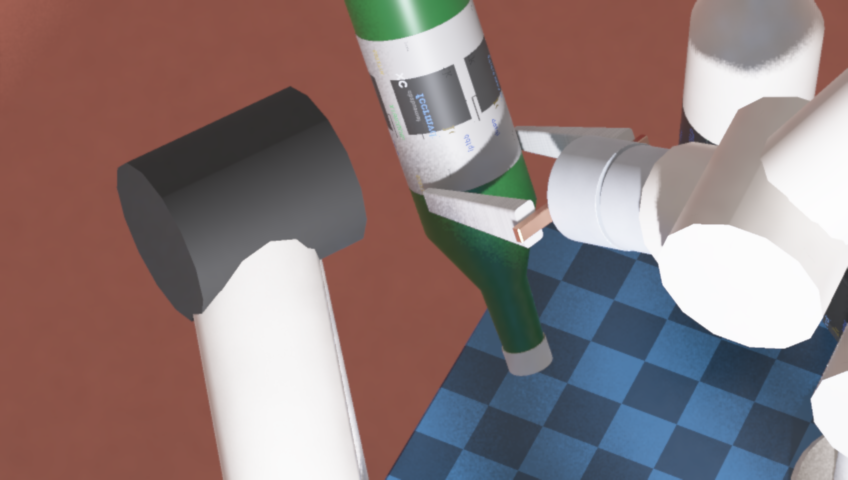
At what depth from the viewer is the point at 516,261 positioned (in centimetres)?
180.3

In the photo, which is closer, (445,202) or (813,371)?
(445,202)

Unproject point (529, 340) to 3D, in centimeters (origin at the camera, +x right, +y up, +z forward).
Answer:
(6.9, -6.6, 183.7)

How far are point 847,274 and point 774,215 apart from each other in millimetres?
389

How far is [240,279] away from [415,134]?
0.49 m

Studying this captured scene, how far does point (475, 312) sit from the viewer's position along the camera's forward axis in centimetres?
304.5

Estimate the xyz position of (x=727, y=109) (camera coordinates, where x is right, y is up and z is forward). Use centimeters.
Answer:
(20.1, 8.6, 185.1)

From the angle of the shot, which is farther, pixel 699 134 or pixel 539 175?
pixel 539 175

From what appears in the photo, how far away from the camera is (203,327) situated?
4.227ft

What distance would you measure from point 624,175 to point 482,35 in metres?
0.16

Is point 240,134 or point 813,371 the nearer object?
point 240,134

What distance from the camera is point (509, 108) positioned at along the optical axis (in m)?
3.24

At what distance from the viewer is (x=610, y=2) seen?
3348mm

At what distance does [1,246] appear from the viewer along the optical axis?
10.199 feet

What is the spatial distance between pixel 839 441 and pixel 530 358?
0.723 feet

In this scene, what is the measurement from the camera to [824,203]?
1.54 meters

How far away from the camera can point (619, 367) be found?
1955 mm
